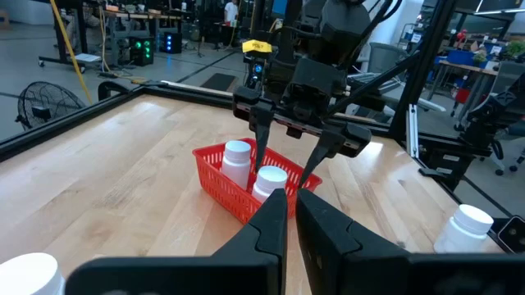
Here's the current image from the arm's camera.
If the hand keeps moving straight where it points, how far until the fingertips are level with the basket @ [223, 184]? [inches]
approx. 8 inches
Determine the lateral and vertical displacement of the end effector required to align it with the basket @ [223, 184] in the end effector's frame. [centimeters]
left 6 centimeters and down 10 centimeters
